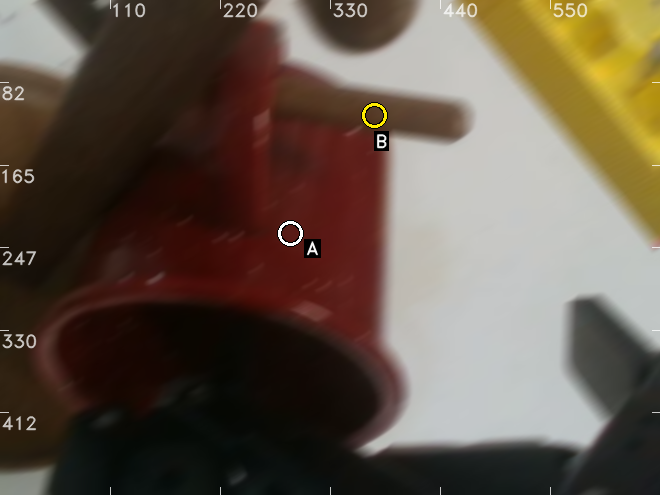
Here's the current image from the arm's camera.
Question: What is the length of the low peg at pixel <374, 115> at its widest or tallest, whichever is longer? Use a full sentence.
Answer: At full length, the low peg at pixel <374, 115> measures close to 1.6 inches.

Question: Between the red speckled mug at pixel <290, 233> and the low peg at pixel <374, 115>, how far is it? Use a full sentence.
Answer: In the real scene, the low peg at pixel <374, 115> and the red speckled mug at pixel <290, 233> are separated by 1.5 inches, point to point.

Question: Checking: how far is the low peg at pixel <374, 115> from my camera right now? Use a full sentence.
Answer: In this image, the depth of the low peg at pixel <374, 115> is roughly 6.0 inches.

